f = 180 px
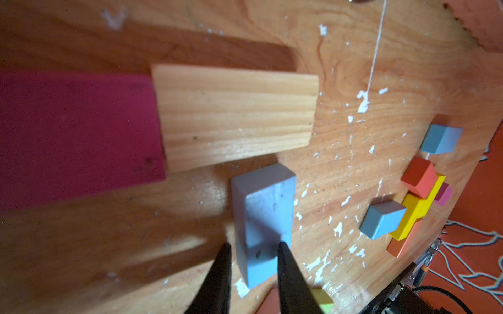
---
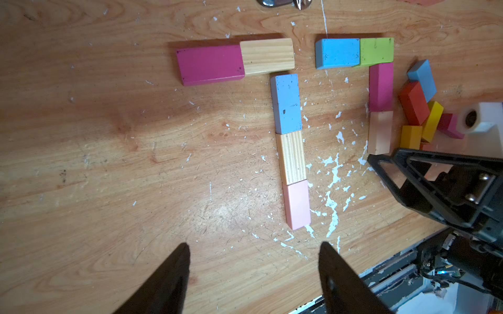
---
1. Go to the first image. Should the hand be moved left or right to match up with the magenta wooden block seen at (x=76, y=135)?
left
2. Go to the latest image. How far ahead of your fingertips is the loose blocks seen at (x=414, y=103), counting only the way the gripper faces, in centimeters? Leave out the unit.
21.2
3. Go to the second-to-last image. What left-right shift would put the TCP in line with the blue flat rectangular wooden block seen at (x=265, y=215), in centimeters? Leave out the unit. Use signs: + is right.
0.5
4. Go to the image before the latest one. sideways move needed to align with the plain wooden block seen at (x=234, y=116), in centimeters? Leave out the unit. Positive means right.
-0.7
